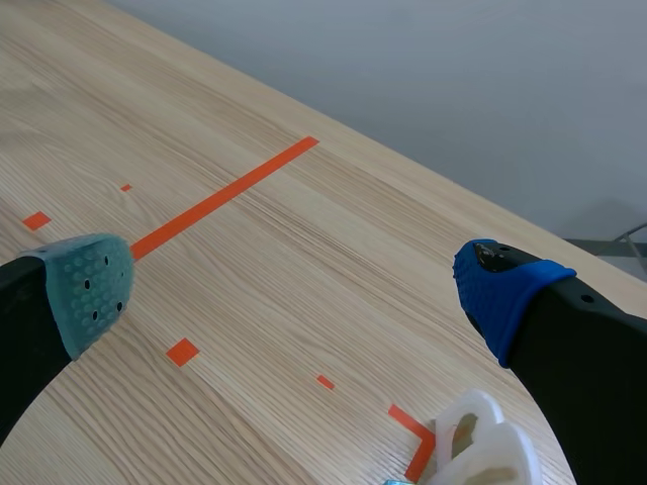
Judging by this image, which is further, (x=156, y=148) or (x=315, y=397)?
(x=156, y=148)

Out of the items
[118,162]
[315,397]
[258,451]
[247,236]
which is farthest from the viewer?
[118,162]

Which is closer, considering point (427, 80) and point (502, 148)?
point (427, 80)

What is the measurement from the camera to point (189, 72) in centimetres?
62.8

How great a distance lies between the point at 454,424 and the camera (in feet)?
0.936

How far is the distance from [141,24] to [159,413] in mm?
707

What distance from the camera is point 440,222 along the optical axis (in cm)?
47.9

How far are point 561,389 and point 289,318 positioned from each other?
0.987 ft

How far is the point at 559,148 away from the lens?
1174mm

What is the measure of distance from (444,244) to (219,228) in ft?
0.825

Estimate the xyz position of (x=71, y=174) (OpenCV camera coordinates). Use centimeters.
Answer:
(-29.2, -7.5, 44.1)

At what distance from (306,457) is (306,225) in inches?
9.23

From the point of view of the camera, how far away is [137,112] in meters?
0.535

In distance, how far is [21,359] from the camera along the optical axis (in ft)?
0.261

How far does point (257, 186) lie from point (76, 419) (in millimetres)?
290

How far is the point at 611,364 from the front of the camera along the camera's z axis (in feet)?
0.213

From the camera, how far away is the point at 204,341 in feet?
1.101

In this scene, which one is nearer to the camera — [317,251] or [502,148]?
[317,251]

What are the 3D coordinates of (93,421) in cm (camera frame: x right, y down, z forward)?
(-17.1, 13.1, 28.2)

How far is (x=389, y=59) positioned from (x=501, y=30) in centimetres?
26.2

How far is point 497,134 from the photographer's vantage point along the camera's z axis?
1.132 metres

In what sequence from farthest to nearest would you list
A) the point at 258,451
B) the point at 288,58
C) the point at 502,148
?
the point at 502,148 > the point at 288,58 > the point at 258,451

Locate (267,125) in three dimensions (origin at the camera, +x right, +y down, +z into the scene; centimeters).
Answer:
(-8.9, -16.3, 56.1)
